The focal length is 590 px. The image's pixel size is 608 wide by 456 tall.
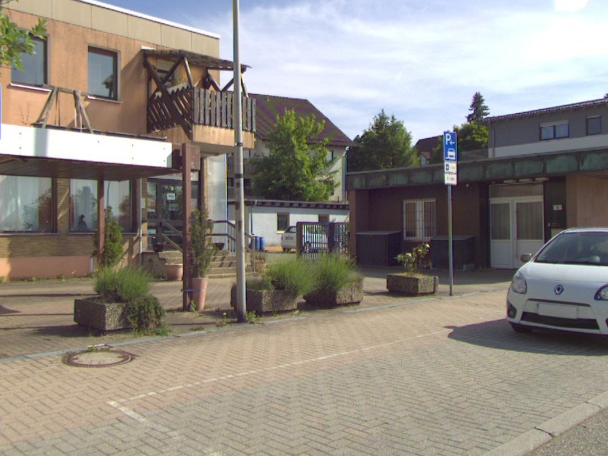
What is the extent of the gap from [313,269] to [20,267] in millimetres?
8789

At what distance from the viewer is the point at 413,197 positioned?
22.4m

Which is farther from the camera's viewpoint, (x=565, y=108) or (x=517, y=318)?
(x=565, y=108)

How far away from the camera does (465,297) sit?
12533mm

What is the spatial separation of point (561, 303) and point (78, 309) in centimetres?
630

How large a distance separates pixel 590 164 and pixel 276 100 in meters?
44.9

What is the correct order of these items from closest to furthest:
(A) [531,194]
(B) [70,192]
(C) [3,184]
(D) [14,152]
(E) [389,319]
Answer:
(D) [14,152] < (E) [389,319] < (C) [3,184] < (B) [70,192] < (A) [531,194]

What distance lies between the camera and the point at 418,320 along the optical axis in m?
9.28

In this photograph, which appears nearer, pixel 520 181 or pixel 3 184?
pixel 3 184

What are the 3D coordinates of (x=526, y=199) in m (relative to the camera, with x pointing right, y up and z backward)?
(7.18, 0.92, -20.37)

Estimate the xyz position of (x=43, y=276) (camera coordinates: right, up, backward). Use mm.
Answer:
(-6889, -1261, -15009)

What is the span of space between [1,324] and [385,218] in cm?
1678

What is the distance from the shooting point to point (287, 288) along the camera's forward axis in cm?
960

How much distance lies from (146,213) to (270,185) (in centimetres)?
2303

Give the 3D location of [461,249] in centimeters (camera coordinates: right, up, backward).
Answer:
(512, -68, -2029)

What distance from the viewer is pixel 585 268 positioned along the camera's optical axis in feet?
26.4

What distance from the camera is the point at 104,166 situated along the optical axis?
9.49m

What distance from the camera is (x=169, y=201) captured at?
20789mm

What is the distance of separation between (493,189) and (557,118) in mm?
23731

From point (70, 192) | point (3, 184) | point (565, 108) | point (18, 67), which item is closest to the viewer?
point (18, 67)

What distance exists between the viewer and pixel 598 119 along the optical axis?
40.2 metres

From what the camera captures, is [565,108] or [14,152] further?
[565,108]

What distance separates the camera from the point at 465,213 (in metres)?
21.0
